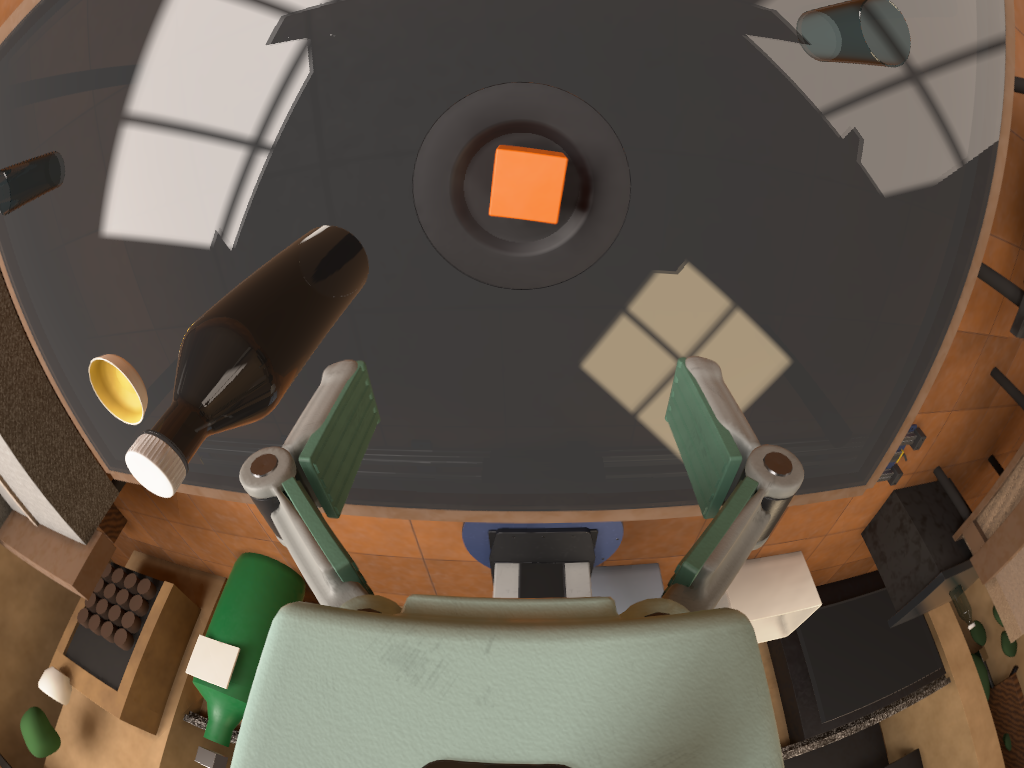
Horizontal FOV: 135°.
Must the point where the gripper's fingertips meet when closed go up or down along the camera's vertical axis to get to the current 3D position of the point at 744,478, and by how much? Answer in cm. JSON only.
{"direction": "down", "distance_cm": 2.0}

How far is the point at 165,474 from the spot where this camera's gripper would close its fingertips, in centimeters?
20.5

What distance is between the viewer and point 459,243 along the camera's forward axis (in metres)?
0.418

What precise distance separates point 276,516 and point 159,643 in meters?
2.521

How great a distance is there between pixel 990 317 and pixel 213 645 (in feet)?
10.902

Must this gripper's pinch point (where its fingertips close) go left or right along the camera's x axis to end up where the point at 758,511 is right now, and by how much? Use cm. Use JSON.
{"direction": "right", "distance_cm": 5.3}

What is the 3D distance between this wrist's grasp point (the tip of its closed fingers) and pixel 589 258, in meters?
0.322

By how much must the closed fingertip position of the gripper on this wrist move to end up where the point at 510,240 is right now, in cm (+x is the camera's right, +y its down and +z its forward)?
(-0.4, -14.6, 28.6)

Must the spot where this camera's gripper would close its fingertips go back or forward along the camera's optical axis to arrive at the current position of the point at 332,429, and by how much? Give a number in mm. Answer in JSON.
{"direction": "back", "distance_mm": 29}

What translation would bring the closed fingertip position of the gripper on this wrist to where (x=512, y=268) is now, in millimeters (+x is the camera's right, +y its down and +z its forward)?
(-2, -119, 296)

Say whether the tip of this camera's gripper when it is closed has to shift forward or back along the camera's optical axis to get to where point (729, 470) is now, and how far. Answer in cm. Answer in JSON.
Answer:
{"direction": "back", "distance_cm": 4.3}

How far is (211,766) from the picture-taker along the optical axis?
96.6 centimetres

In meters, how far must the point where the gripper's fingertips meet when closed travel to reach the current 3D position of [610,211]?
0.320

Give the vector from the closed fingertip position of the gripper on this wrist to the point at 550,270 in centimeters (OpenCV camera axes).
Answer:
(3.6, -11.7, 29.6)

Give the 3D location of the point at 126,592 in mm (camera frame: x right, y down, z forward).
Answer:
(-2064, 1116, 1483)

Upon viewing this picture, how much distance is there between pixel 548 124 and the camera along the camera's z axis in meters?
0.346

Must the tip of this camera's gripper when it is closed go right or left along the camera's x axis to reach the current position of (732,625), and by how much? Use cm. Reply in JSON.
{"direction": "right", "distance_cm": 2.7}

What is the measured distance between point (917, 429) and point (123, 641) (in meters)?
3.650

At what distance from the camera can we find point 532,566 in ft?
3.731

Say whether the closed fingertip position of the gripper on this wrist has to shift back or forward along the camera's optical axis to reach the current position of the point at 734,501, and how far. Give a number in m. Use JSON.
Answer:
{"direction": "back", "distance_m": 0.055}
